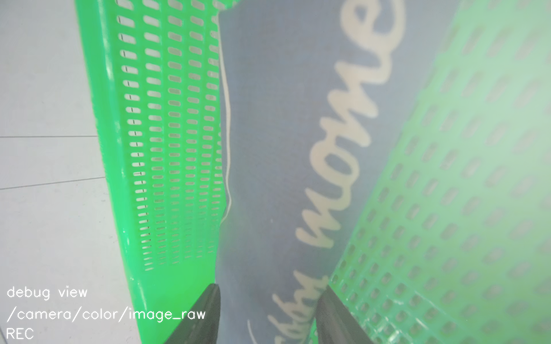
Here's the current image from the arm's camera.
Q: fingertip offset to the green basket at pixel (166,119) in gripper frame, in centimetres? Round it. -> 7 centimetres to the left; 6 centimetres up; 7 centimetres forward.
